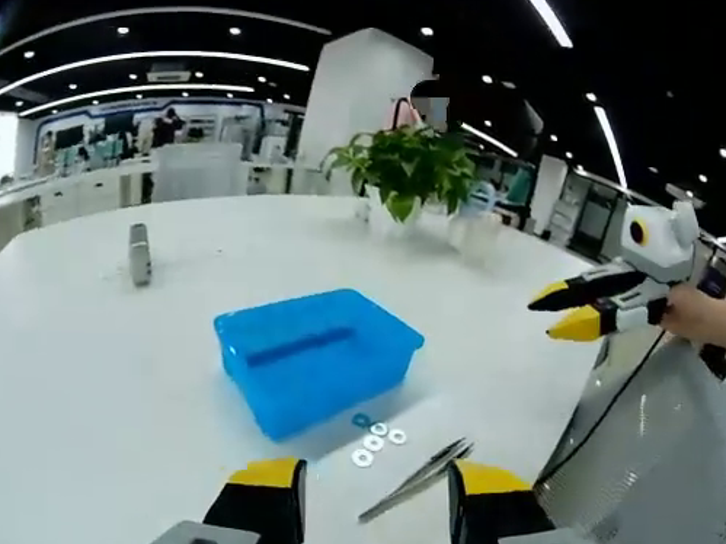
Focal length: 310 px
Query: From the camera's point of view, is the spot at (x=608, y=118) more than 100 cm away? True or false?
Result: True
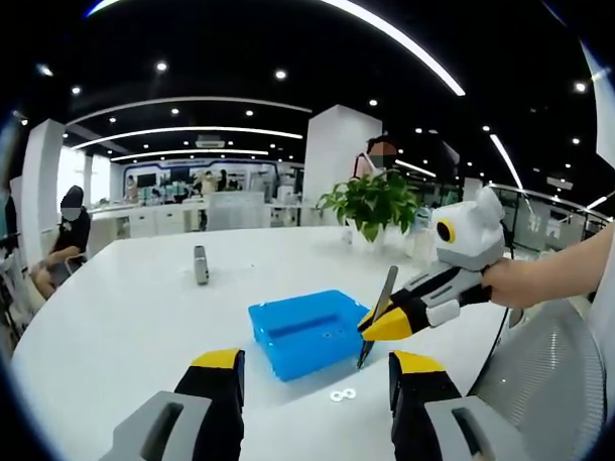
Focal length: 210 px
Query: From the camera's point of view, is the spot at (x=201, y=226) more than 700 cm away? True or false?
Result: False
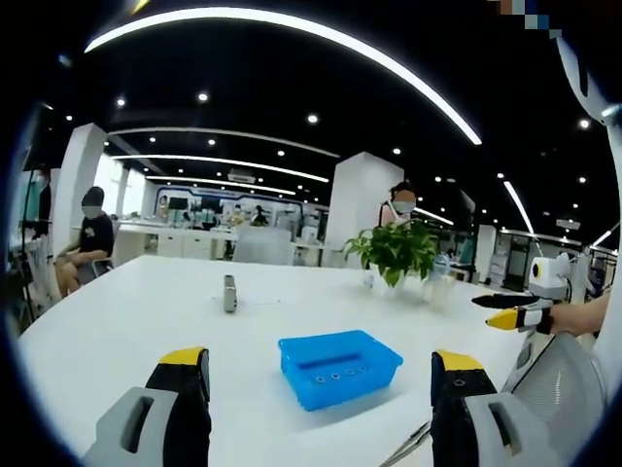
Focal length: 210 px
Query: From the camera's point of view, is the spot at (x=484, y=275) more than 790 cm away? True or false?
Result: False
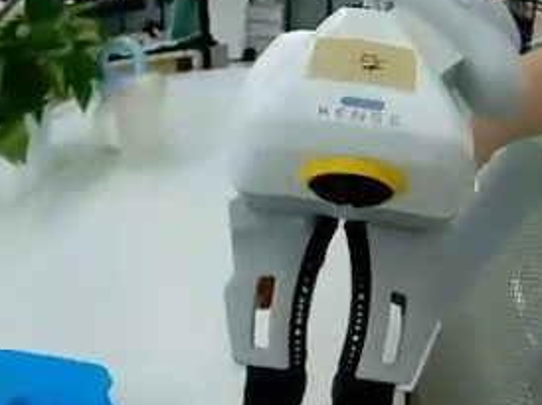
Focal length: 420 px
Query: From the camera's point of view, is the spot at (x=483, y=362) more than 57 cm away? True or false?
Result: False
